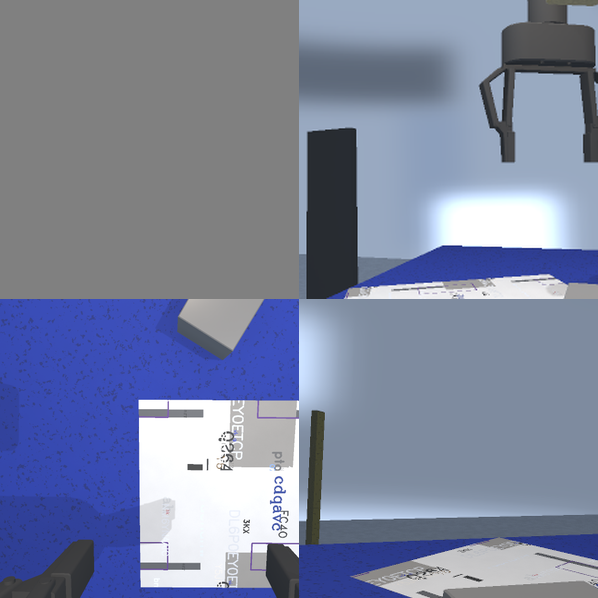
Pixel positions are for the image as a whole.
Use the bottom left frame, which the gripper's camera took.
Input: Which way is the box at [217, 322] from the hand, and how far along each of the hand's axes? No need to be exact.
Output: 3cm right, 15cm up, 11cm forward
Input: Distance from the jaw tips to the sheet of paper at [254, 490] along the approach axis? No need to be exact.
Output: 17cm
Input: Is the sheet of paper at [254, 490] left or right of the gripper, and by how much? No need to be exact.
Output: 8cm right
